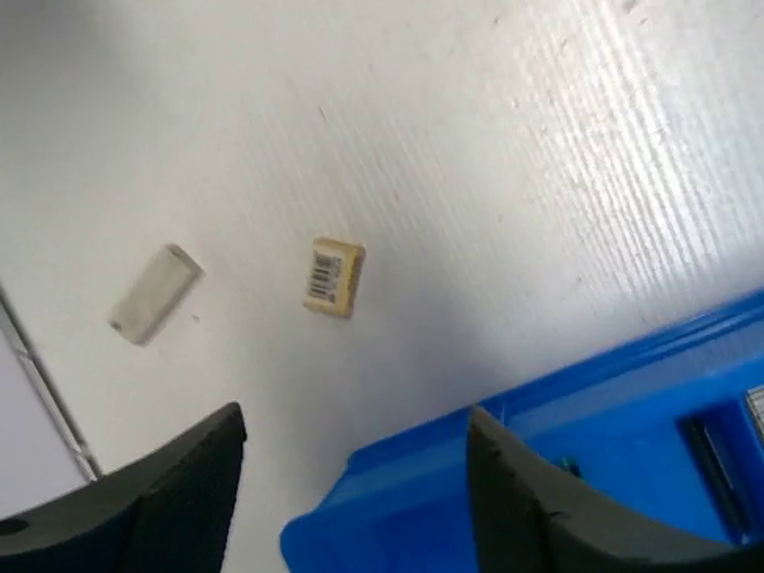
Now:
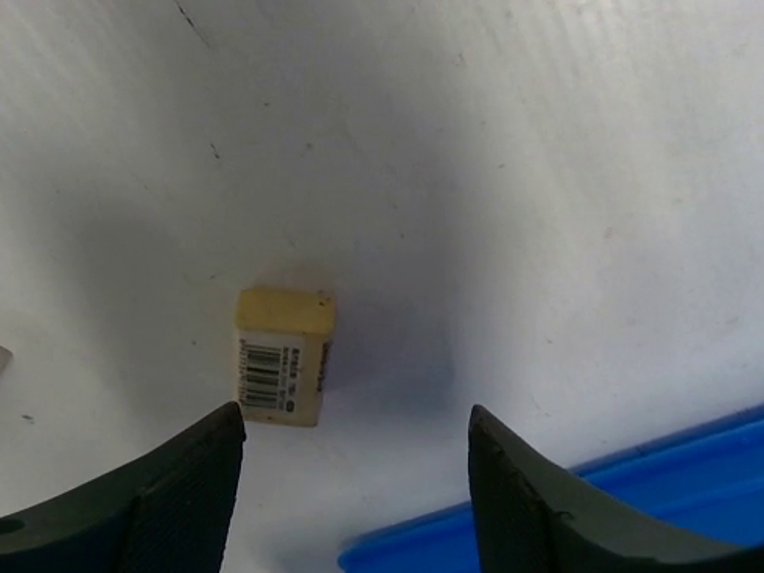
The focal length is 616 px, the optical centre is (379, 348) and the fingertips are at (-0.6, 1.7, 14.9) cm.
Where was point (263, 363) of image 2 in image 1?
[321, 265]
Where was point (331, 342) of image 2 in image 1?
[361, 258]
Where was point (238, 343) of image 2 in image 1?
[312, 252]
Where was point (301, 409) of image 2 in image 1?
[338, 300]
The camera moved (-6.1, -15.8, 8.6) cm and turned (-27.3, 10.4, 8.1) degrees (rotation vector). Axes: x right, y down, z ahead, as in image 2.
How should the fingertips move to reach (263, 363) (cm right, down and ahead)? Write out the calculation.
In image 1: (321, 265)
Lens distortion: small
Corrected for the turn = (321, 265) rotated by (27.3, -10.4, -8.1) degrees = (139, -72)
Shift in y = -72 − 363 = -435 px
Pixels from centre = -72 − 348 = -420 px
Depth = (focal length × move down − pixels from centre × move ahead) / shift = (616 × (-15.8) − (-420) × 8.6) / (-435) = (-9732.8 − (-3612)) / (-435) = -6120.8 / (-435) = 14.1 cm
Right of the camera = (x − centre x) × depth / focal length = (263 − 379) × 14.1 / 616 = -2.7 cm
Down from the camera = (y − centre y) × depth / focal length = (363 − 348) × 14.1 / 616 = 0.3 cm
Offset = (right, down, depth) − fingertips = (-2.7, 0.3, 14.1) − (-0.6, 1.7, 14.9) = (-2.1, -1.4, -0.8) cm
Between the fingers? maybe
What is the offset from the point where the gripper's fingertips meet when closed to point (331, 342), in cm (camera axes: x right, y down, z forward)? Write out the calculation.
In image 1: (361, 258)
Lens distortion: small
Corrected for the turn = (361, 258) rotated by (27.3, -10.4, -8.1) degrees = (188, -87)
Shift in y = -87 − 342 = -429 px
Pixels from centre = -87 − 348 = -435 px
Depth = (focal length × move down − pixels from centre × move ahead) / shift = (616 × (-15.8) − (-435) × 8.6) / (-429) = (-9732.8 − (-3741)) / (-429) = -5991.8 / (-429) = 14.0 cm
Right of the camera = (x − centre x) × depth / focal length = (331 − 379) × 14.0 / 616 = -1.1 cm
Down from the camera = (y − centre y) × depth / focal length = (342 − 348) × 14.0 / 616 = -0.1 cm
Offset = (right, down, depth) − fingertips = (-1.1, -0.1, 14.0) − (-0.6, 1.7, 14.9) = (-0.5, -1.8, -0.9) cm
Between the fingers? no
